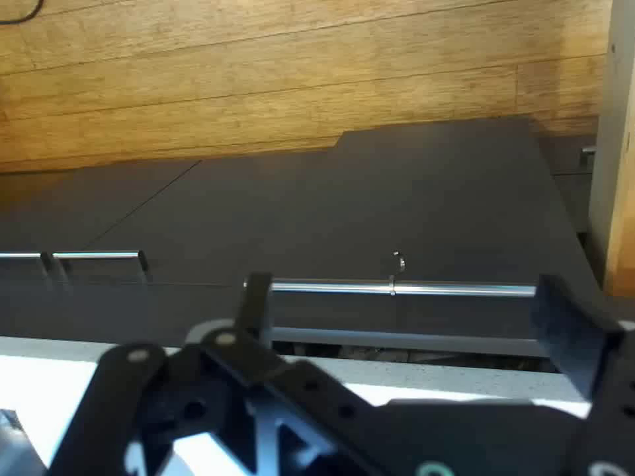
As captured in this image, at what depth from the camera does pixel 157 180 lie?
4.289 feet

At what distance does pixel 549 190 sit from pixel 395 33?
623 mm

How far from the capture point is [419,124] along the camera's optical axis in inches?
53.35

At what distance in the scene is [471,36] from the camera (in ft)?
3.99

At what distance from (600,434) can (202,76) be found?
148.6cm

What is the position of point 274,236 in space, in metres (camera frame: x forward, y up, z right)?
(0.867, 0.003, -0.078)

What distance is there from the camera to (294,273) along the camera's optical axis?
0.73m

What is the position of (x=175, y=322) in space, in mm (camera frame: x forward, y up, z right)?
(670, -117, -197)

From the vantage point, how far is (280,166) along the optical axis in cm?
123.6

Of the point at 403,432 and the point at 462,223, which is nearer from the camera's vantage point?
the point at 403,432

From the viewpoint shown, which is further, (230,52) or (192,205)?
(230,52)

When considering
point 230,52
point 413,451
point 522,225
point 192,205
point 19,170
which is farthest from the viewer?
point 19,170

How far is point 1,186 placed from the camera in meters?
1.54

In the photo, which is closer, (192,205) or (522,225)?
(522,225)

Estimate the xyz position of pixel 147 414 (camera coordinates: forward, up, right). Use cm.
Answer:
(9.4, -3.4, -3.3)

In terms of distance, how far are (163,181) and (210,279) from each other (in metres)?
0.63

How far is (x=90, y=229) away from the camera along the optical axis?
1031 mm

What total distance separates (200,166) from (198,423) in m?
1.33

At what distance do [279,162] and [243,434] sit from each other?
3.863 ft

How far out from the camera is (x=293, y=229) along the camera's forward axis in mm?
877

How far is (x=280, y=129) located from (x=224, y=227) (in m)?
0.59

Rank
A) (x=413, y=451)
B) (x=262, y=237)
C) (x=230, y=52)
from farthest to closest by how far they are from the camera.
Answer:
(x=230, y=52) > (x=262, y=237) > (x=413, y=451)

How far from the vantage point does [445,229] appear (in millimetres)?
784
